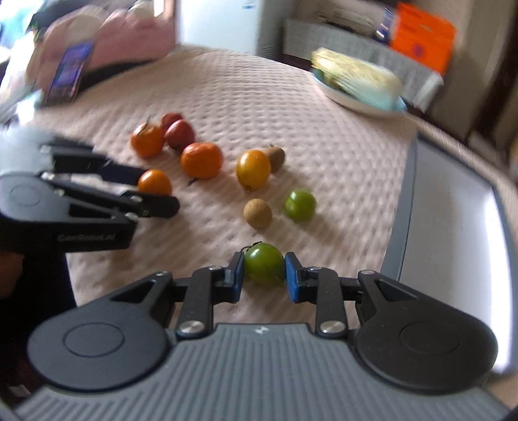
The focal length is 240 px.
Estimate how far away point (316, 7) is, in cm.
162.0
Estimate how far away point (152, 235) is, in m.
0.178
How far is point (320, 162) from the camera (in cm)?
27.1
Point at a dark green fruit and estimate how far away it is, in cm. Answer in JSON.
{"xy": [264, 264], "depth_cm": 13.5}
